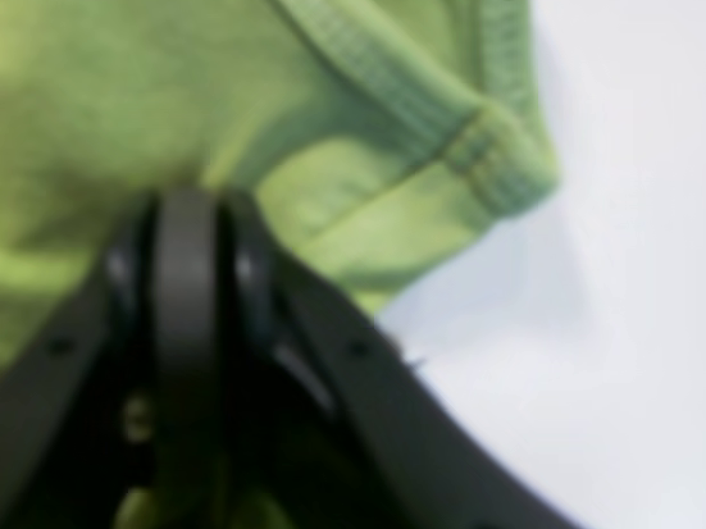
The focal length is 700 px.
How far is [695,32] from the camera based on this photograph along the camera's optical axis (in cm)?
12.8

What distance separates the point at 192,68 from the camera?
0.112m

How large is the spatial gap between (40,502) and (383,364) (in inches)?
1.58

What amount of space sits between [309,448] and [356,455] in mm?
14

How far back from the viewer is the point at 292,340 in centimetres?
8.9

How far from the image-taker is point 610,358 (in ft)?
0.411

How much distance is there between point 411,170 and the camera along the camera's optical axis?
0.116 metres

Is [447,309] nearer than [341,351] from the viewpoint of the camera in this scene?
No

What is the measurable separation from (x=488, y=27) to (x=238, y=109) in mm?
40

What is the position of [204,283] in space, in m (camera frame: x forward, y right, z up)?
(0.091, -0.020, -0.003)

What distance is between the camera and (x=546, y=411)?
12.4cm

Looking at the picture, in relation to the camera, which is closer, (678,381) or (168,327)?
(168,327)

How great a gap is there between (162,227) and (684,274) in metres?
0.085

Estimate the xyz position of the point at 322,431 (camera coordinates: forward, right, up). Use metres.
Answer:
(0.080, -0.004, -0.019)

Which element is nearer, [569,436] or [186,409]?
[186,409]

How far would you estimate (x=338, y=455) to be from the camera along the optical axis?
0.075 m

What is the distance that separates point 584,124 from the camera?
0.126m

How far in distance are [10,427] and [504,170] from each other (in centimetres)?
8.1

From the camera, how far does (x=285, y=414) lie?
0.291ft

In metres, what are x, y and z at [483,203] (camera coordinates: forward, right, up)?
(0.117, 0.019, 0.009)

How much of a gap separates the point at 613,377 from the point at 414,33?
6.4cm
